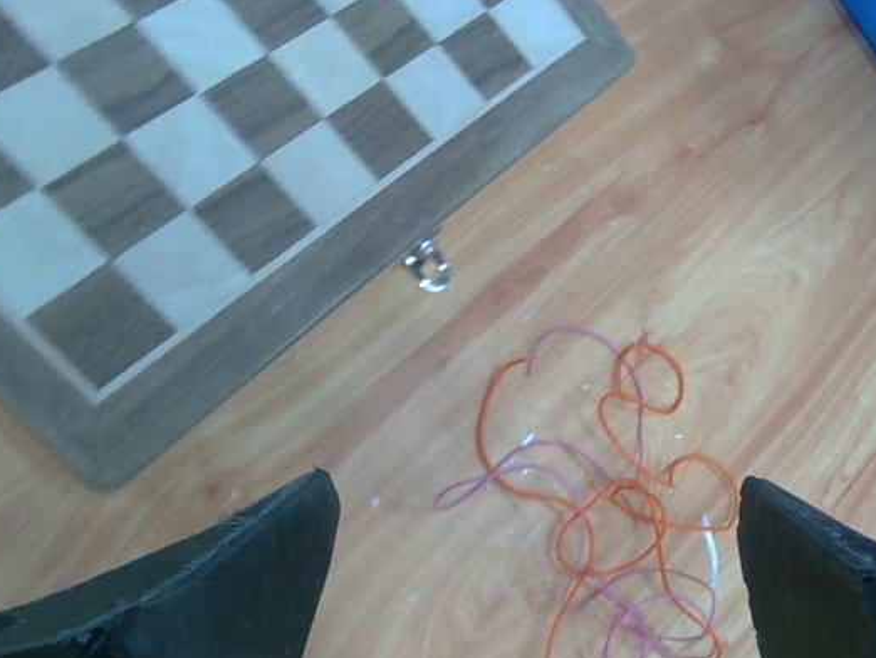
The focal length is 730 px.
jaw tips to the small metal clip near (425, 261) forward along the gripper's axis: 15.9 cm
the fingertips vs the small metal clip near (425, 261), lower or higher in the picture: lower
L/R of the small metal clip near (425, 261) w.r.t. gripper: left
